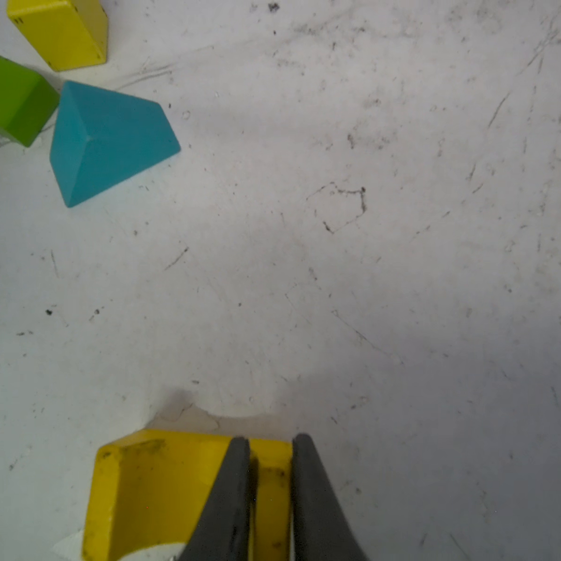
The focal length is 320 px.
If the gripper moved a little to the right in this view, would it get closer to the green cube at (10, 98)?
No
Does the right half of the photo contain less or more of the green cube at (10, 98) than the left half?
Less
